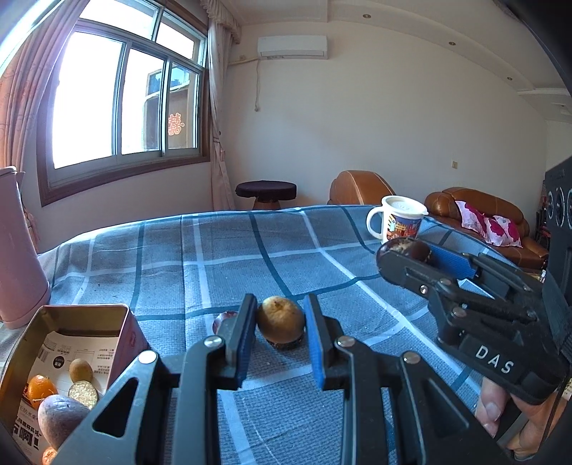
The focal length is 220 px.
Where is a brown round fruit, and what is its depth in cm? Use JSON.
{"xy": [281, 320], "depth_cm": 10.5}
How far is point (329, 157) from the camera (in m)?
2.254
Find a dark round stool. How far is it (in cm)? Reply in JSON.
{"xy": [269, 192], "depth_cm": 198.5}
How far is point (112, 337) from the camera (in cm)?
17.1
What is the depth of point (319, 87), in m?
1.936
